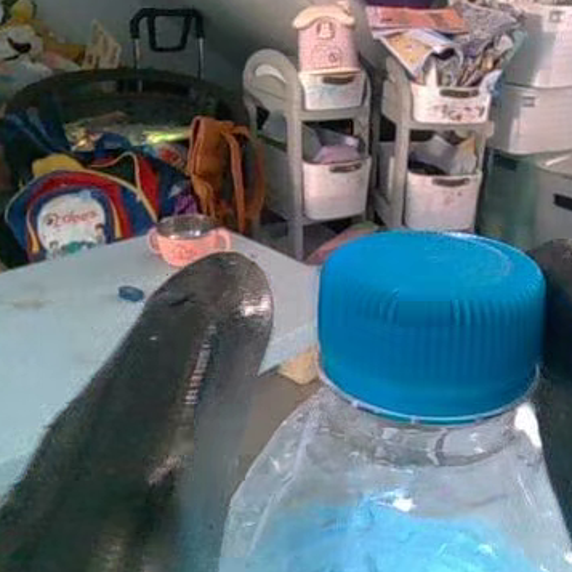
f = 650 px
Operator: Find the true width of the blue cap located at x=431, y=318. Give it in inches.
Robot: 1.2
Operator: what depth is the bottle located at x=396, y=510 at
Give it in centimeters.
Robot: 9.7
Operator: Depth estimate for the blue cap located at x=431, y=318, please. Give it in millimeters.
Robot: 79
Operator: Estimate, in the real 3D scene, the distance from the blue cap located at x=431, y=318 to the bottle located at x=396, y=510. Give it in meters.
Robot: 0.036
